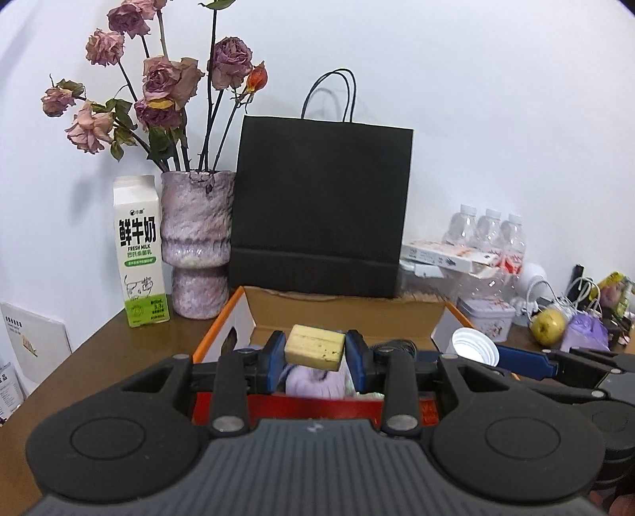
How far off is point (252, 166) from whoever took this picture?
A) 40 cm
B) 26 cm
A
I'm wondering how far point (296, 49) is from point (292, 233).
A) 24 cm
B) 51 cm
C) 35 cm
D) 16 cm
C
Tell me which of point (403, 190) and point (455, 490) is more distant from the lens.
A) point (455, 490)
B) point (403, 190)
B
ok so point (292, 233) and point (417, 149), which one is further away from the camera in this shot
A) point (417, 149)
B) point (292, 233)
A
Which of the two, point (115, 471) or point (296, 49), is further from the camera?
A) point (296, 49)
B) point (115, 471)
A
